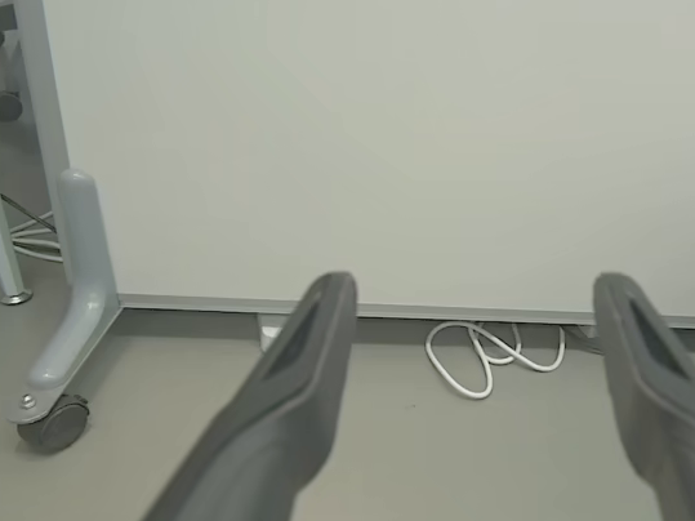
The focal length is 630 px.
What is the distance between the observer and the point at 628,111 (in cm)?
66.1

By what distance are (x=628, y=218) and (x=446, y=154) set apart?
0.799 ft

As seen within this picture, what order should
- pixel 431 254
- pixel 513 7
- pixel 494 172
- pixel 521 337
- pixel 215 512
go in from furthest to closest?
pixel 521 337, pixel 431 254, pixel 494 172, pixel 513 7, pixel 215 512

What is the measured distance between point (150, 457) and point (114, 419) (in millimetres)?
77

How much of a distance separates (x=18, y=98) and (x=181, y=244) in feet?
3.437

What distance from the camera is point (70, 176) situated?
77.1 centimetres

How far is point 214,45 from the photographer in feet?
2.236

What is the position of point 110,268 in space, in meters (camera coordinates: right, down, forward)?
(-0.276, 0.009, 0.835)

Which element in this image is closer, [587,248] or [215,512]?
[215,512]

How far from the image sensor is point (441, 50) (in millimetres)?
654

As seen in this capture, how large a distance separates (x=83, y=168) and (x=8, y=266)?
10.70 inches

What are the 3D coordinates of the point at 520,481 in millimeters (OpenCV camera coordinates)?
(188, 245, 673)

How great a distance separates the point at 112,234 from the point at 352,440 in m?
0.370

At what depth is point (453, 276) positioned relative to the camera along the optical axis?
796 millimetres

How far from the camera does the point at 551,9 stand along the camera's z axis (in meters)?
0.618

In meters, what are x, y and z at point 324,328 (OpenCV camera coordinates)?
(-0.003, 0.010, 0.098)

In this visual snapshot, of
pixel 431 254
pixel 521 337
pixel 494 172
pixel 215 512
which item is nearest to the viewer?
pixel 215 512

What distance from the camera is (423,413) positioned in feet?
2.508

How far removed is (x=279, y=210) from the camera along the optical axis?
2.534 ft

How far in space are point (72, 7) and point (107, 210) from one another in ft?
0.737

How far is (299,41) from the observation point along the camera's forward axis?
0.667 metres

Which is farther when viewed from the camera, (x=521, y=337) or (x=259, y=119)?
(x=521, y=337)

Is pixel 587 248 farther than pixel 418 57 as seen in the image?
Yes
